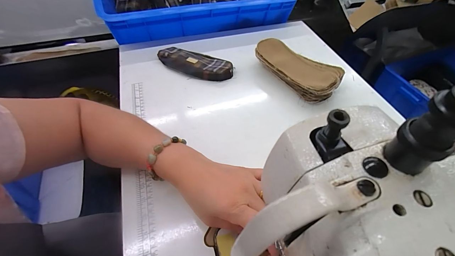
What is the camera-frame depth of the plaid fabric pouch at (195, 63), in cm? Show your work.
Edge pixels: (157, 54), (233, 75)
True size across the view ≈ 18.8 cm
Size in the image = √((233 - 157)² + (75 - 54)²) = 79 px
Focal length ≈ 210 px
Depth = focal length · true size / size in the image = 210 · 18.8 / 79 = 50.0 cm
